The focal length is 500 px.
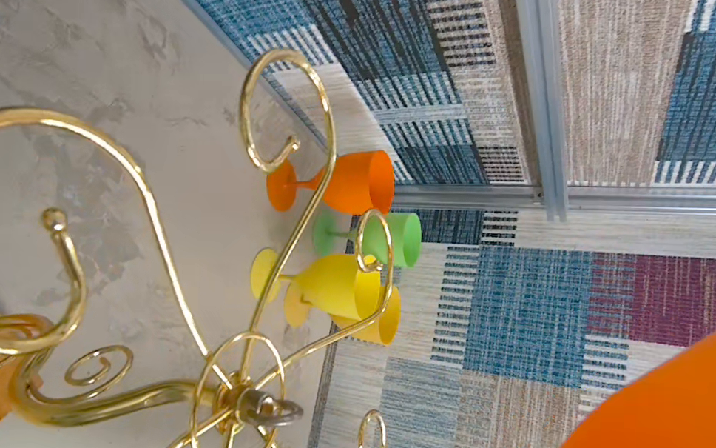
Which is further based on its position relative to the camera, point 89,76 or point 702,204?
point 702,204

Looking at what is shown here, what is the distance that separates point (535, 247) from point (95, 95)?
694 millimetres

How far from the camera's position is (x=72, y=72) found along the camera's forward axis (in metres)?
0.472

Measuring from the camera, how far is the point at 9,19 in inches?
16.81

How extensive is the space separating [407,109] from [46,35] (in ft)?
1.541

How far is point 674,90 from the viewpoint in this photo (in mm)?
595

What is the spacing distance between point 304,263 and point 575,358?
1.521 ft

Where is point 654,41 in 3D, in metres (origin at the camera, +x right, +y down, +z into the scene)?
(0.309, -0.172, 0.542)

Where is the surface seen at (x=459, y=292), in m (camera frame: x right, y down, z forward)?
(0.185, 0.121, 0.903)

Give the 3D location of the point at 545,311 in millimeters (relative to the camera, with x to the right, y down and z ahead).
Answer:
(315, 141, 825)

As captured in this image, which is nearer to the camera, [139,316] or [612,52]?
[139,316]

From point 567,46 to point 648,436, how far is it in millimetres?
540

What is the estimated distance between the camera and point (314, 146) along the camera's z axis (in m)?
0.852

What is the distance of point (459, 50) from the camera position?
63.6 cm

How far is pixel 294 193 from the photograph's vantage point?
0.791 m

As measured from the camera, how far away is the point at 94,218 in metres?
0.489

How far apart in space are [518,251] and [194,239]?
556 millimetres

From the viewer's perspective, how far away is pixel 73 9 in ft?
1.562

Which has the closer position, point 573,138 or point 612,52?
point 612,52

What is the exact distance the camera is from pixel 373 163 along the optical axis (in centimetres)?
68.3

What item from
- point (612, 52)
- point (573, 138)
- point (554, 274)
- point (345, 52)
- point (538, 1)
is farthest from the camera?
point (554, 274)

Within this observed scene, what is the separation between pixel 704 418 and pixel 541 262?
77.5 centimetres

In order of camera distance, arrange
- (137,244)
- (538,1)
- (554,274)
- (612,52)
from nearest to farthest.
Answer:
(538,1)
(137,244)
(612,52)
(554,274)
